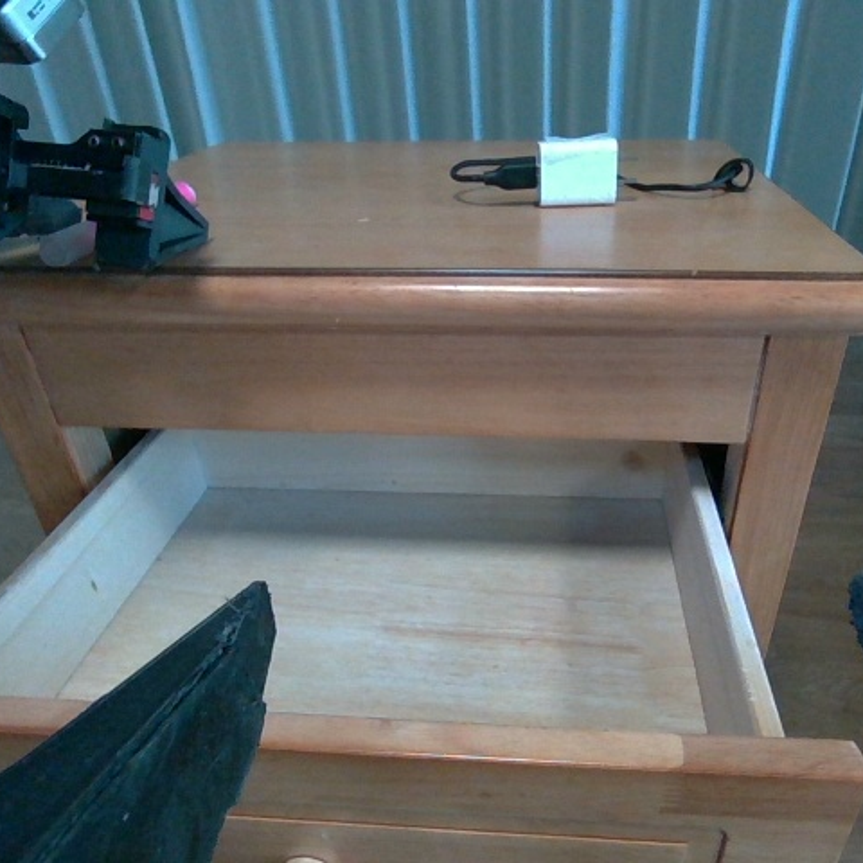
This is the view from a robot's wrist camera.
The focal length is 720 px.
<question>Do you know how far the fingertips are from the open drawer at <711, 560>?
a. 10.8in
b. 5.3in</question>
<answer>a</answer>
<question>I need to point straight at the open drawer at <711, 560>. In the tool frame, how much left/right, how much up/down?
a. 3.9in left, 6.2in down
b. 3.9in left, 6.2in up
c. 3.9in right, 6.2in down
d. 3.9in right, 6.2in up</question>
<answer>c</answer>
